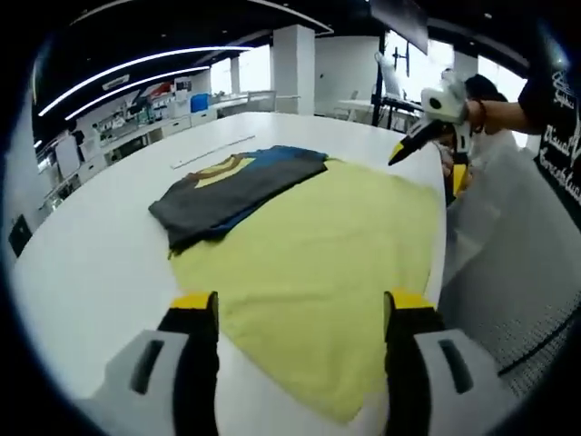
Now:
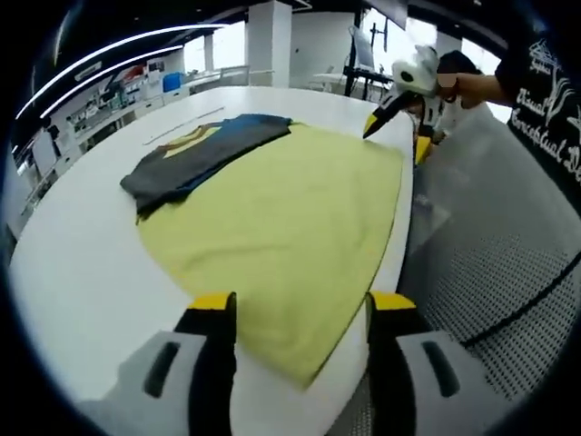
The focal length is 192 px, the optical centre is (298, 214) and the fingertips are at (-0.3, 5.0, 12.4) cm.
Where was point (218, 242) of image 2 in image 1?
[260, 290]
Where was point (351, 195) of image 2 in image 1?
[390, 242]
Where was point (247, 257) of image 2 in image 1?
[291, 306]
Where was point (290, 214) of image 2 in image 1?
[333, 262]
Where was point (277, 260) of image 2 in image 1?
[320, 310]
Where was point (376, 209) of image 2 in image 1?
[414, 256]
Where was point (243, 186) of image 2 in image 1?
[284, 229]
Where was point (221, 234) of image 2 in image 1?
[264, 282]
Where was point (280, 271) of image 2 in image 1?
[324, 321]
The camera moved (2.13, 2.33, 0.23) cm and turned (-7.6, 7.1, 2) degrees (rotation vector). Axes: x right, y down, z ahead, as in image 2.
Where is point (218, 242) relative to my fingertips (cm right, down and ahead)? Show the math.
In image 1: (260, 290)
Lens distortion: too large to triangulate
Estimated depth ≈ 16.8 cm
Right of the camera ≈ -7.6 cm
Down from the camera ≈ 2.7 cm
Offset = (right, down, depth) - fingertips = (-7.6, 2.7, 16.8) - (-0.3, 5.0, 12.4) = (-7.3, -2.3, 4.4) cm
If I closed now, would that point be between the fingertips? no
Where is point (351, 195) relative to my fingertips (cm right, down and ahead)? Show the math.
In image 1: (390, 242)
Lens distortion: too large to triangulate
Estimated depth ≈ 22.1 cm
Right of the camera ≈ 6.3 cm
Down from the camera ≈ -2.2 cm
Offset = (right, down, depth) - fingertips = (6.3, -2.2, 22.1) - (-0.3, 5.0, 12.4) = (6.6, -7.2, 9.7) cm
If I closed now, would that point be between the fingertips? no
